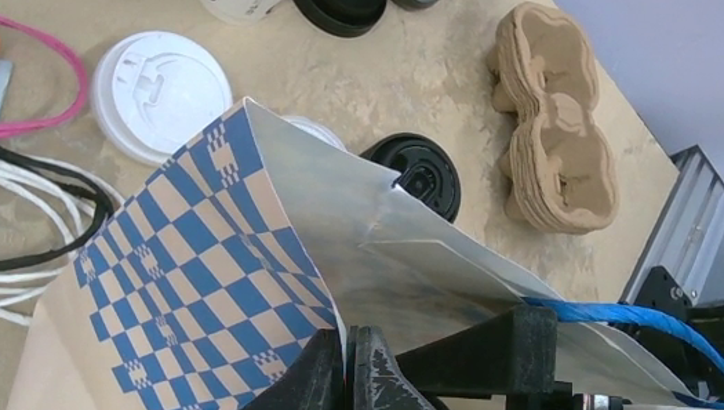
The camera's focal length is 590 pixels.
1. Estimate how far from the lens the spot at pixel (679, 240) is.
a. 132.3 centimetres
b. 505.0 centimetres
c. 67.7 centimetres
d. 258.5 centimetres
c
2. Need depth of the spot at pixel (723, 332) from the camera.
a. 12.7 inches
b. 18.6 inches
b
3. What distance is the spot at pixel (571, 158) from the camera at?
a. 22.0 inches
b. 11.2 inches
a
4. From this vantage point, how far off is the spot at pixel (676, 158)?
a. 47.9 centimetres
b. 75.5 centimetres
b
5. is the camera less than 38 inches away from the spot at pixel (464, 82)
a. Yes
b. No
a
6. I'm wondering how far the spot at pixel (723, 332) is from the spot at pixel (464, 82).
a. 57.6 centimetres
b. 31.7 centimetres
b
